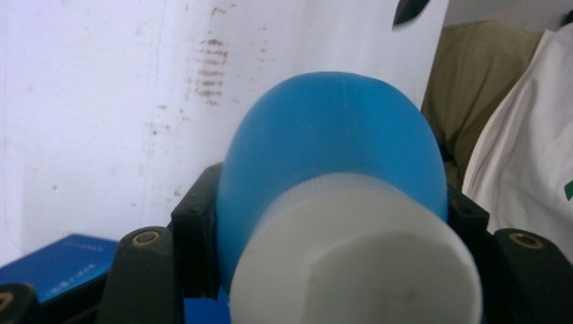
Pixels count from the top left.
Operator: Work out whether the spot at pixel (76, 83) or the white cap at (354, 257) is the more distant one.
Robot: The spot at pixel (76, 83).
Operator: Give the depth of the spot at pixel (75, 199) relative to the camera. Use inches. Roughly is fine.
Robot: 14 in.
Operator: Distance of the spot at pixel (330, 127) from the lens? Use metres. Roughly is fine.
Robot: 0.08 m.
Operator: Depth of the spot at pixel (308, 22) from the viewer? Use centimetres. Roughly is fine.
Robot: 32 cm.
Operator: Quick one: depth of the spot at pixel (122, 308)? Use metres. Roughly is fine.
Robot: 0.05 m.
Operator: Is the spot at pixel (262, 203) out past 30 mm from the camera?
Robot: Yes.
